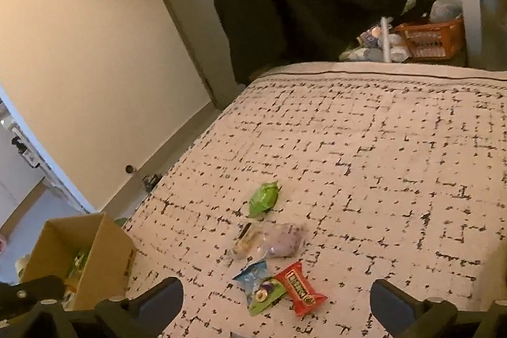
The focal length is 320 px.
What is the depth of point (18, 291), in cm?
14.0
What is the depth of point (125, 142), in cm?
135.8
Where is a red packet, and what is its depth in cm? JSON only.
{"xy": [300, 288], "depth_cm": 30.5}
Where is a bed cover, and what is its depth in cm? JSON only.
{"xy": [393, 146], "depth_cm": 41.5}
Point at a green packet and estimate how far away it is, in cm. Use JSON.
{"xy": [264, 199], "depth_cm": 41.1}
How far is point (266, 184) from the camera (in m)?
0.43
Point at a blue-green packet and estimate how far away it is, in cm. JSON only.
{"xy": [260, 290], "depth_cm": 32.5}
